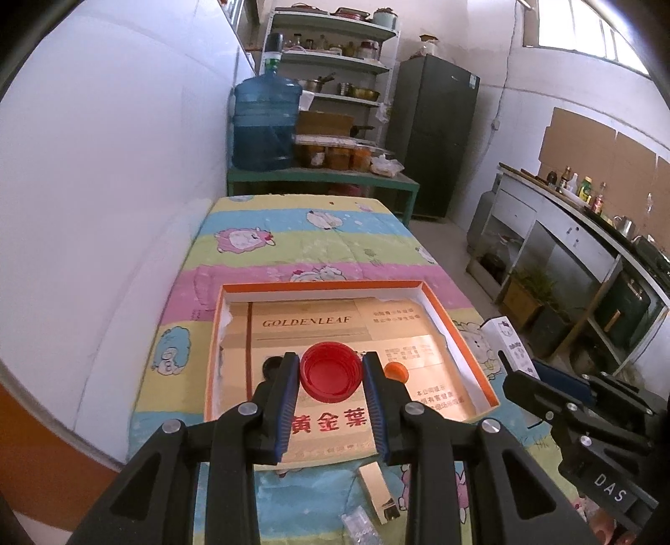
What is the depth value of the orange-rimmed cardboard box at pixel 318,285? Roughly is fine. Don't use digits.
Thirty-five centimetres

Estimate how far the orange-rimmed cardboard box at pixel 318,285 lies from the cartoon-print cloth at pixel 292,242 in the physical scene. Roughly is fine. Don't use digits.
Seventeen centimetres

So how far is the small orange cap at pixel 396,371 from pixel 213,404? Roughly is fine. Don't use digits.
Nineteen centimetres

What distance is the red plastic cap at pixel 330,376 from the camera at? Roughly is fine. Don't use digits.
Twelve centimetres

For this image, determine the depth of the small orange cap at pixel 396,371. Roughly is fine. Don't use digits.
Twenty-seven centimetres

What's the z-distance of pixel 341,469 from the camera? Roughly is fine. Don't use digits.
Nineteen centimetres

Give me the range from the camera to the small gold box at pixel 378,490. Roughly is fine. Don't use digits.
Seventeen centimetres

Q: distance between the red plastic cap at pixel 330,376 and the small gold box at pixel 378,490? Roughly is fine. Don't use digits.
Fourteen centimetres

